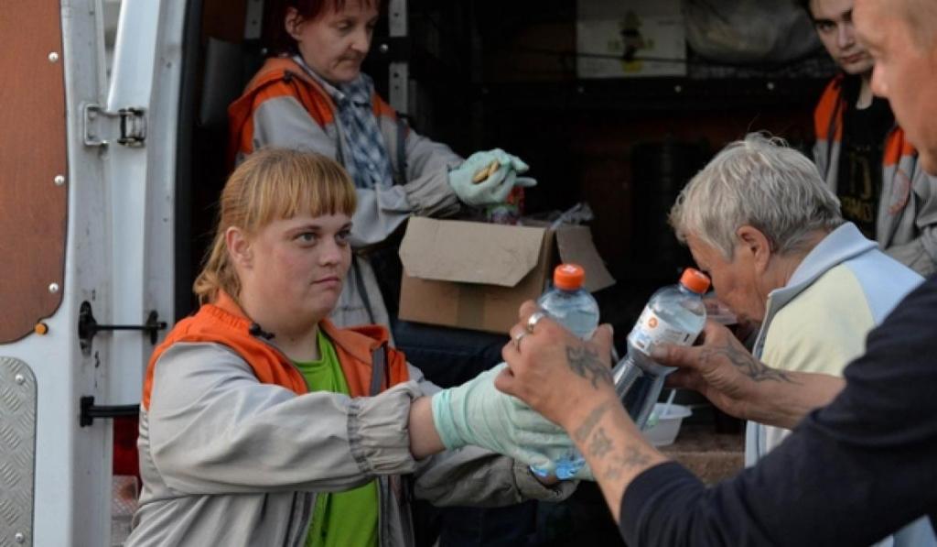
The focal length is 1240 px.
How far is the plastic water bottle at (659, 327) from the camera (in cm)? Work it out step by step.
Opposite edges: (704, 274), (624, 407)
Real span: about 26.3 cm
Span in the image = sqrt((704 - 624)^2 + (407 - 274)^2) = 155 px
Distance from the camera = focal length * real span / span in the image = 1240 * 26.3 / 155 = 210.4 cm
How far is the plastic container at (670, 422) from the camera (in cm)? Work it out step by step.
Opposite edges: (678, 404), (656, 447)
Real span: about 14.0 cm
Span in the image = sqrt((678 - 656)^2 + (447 - 404)^2) = 48 px
Distance from the camera = focal length * real span / span in the image = 1240 * 14.0 / 48 = 361.7 cm
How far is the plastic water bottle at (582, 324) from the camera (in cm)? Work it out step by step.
Opposite edges: (569, 263), (562, 479)
Real span: about 34.9 cm
Span in the image = sqrt((569 - 562)^2 + (479 - 263)^2) = 216 px
Distance from the camera = focal length * real span / span in the image = 1240 * 34.9 / 216 = 200.4 cm
